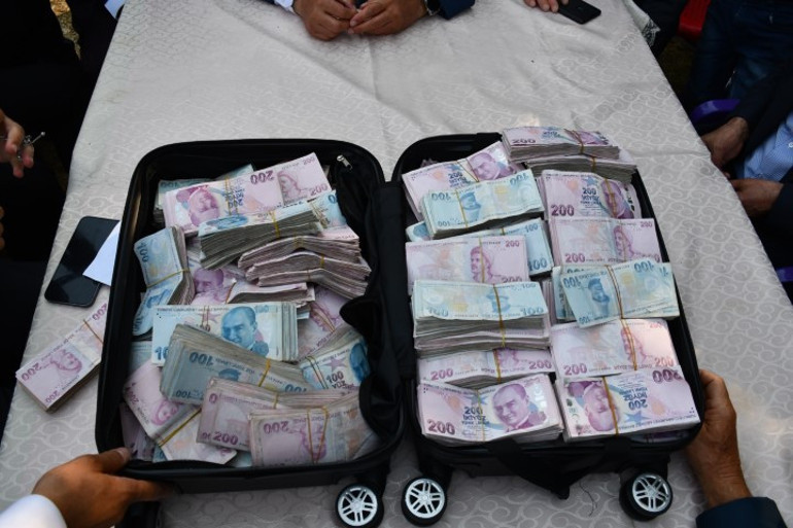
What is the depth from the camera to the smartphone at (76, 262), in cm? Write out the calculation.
Edge pixels: (107, 218), (66, 305)
True size parallel to the image plane ≈ 14.4 cm
Apparent size = √((107 - 66)² + (305 - 218)²) = 96 px
Focal length ≈ 590 px
Depth = focal length · true size / apparent size = 590 · 14.4 / 96 = 88.5 cm
